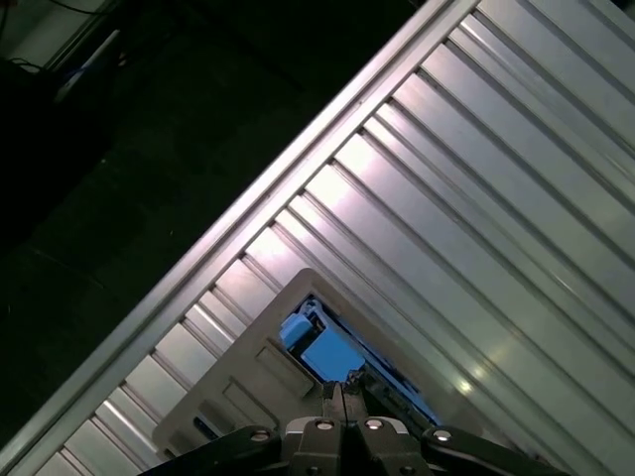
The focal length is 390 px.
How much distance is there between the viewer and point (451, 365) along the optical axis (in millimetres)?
351

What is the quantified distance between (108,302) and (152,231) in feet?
0.81

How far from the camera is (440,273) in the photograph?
0.35 metres

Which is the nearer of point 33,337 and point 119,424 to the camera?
point 119,424

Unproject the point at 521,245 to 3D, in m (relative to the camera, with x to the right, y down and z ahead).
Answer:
(0.186, 0.003, 0.356)

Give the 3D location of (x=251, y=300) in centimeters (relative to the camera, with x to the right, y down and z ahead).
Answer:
(-6.0, 5.3, 35.5)

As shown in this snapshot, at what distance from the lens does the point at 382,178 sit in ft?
1.19

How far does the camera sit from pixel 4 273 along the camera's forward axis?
3.771 ft

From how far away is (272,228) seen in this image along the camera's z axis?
0.36 meters

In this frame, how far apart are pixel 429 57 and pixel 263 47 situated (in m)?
0.97

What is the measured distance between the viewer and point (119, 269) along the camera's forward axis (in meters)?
1.15

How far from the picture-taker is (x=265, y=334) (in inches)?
13.57

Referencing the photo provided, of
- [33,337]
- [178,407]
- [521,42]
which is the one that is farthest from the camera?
[33,337]

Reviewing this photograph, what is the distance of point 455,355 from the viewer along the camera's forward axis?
35.2 cm

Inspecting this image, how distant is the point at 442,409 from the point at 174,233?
0.99 m

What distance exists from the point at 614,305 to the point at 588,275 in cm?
3.6

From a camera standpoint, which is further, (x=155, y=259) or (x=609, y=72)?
(x=155, y=259)
